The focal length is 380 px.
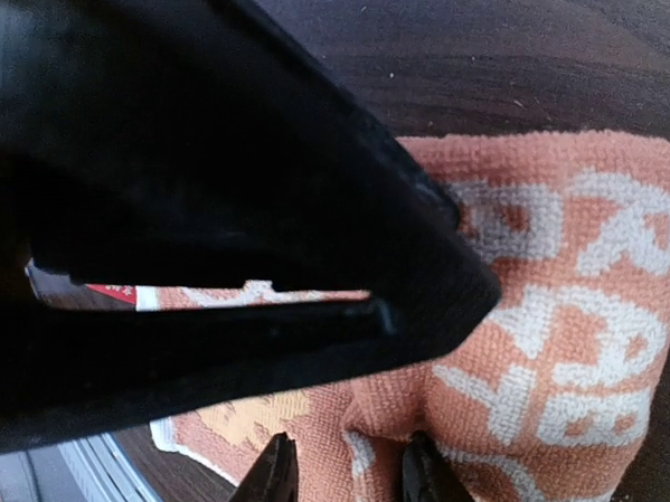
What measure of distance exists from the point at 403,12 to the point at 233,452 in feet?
0.548

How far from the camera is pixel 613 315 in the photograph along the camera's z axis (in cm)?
4.8

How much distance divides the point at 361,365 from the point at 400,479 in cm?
6.0

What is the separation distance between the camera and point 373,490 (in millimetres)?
83

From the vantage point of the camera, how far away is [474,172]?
0.194 ft

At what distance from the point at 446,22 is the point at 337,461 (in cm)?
13.5

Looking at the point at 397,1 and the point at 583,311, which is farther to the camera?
the point at 397,1

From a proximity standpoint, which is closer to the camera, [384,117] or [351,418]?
[351,418]

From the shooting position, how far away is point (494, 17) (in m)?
0.093

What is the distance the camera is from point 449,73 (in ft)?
0.333

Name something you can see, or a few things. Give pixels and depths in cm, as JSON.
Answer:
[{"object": "orange towel", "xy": [562, 339], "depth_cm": 5.3}]

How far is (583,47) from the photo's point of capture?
7.9cm

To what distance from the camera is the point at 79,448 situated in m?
0.253

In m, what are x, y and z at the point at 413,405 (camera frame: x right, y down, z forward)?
(0.017, 0.034, 0.078)

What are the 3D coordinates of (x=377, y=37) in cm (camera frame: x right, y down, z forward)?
(1.4, -7.3, 11.6)

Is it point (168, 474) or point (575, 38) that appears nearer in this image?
point (575, 38)

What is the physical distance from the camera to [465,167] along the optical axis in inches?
2.37

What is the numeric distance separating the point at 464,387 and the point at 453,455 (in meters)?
0.018
